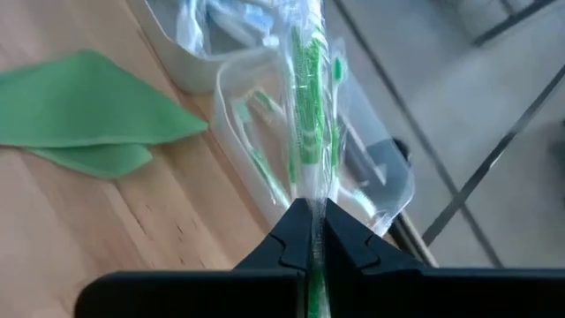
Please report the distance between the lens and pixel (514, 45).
I'd estimate 287.5 cm.

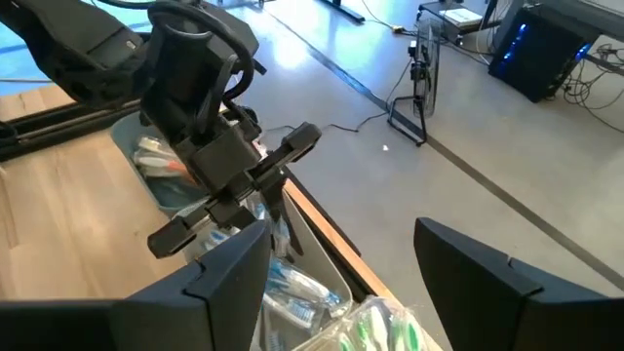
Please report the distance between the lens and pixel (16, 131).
I'd estimate 50.6 cm.

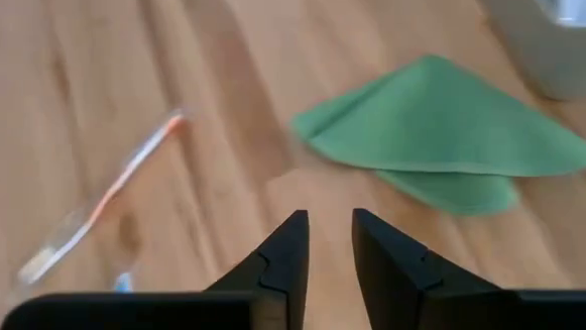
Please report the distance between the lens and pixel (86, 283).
I'd estimate 27.6 cm.

